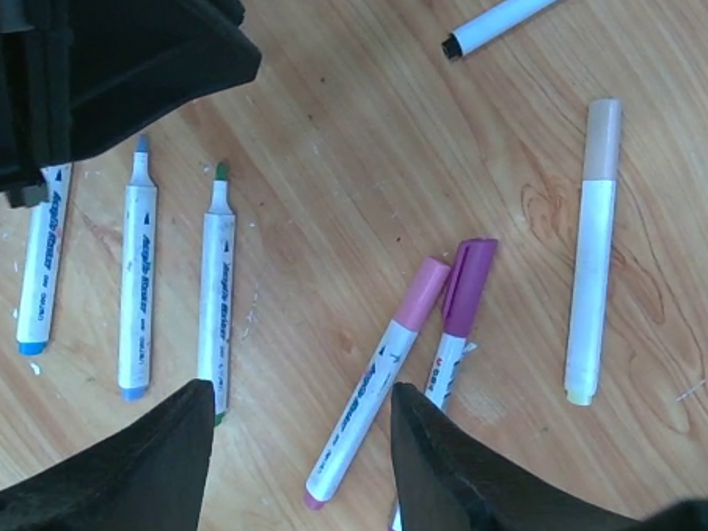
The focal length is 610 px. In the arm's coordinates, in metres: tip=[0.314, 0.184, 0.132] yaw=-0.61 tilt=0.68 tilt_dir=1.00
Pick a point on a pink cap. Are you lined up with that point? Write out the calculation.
Pink cap: at (423, 291)
Going straight down, the gripper lands at: (320, 313)
Error right in the picture ≈ 0.042 m
Error up in the picture ≈ 0.011 m
Picture right, in the arm's axes = (cos(yaw), sin(yaw)) = (cos(-0.61), sin(-0.61)) = (0.820, -0.573)
Picture up, in the arm's axes = (-sin(yaw), cos(yaw)) = (0.573, 0.820)
Move = error right · picture right + error up · picture up = 0.042 · (0.820, -0.573) + 0.011 · (0.573, 0.820) = (0.041, -0.015) m
New position = tip + move = (0.314, 0.184) + (0.041, -0.015) = (0.355, 0.169) m
Length of the move = √(0.041² + (-0.015)²) = 0.044 m
Lined up (within 0.02 m)? 0.044 ≥ 0.02, so no
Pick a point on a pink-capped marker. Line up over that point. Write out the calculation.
Pink-capped marker: at (396, 344)
Going straight down, the gripper lands at: (320, 313)
Error right in the picture ≈ 0.032 m
Error up in the picture ≈ -0.011 m
Picture right, in the arm's axes = (cos(yaw), sin(yaw)) = (cos(-0.61), sin(-0.61)) = (0.820, -0.573)
Picture up, in the arm's axes = (-sin(yaw), cos(yaw)) = (0.573, 0.820)
Move = error right · picture right + error up · picture up = 0.032 · (0.820, -0.573) + (-0.011) · (0.573, 0.820) = (0.020, -0.027) m
New position = tip + move = (0.314, 0.184) + (0.020, -0.027) = (0.334, 0.157) m
Length of the move = √(0.020² + (-0.027)²) = 0.034 m
Lined up to begin with (within 0.02 m)? 0.034 ≥ 0.02, so no
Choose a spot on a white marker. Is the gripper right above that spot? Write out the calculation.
White marker: at (605, 110)
Going straight down, the gripper lands at: (320, 313)
Error right in the picture ≈ 0.110 m
Error up in the picture ≈ 0.082 m
Picture right, in the arm's axes = (cos(yaw), sin(yaw)) = (cos(-0.61), sin(-0.61)) = (0.820, -0.573)
Picture up, in the arm's axes = (-sin(yaw), cos(yaw)) = (0.573, 0.820)
Move = error right · picture right + error up · picture up = 0.110 · (0.820, -0.573) + 0.082 · (0.573, 0.820) = (0.137, 0.004) m
New position = tip + move = (0.314, 0.184) + (0.137, 0.004) = (0.451, 0.188) m
Length of the move = √(0.137² + 0.004²) = 0.137 m
Lined up (within 0.02 m)? 0.137 ≥ 0.02, so no
